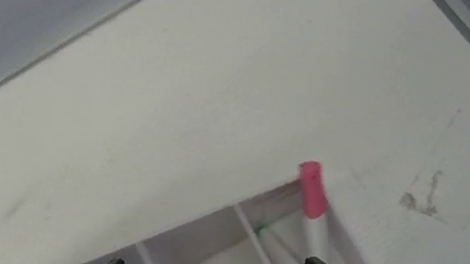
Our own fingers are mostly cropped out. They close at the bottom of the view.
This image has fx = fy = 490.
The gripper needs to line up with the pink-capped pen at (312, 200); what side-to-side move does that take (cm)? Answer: right by 5.2
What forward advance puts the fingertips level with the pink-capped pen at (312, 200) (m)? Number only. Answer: 0.088
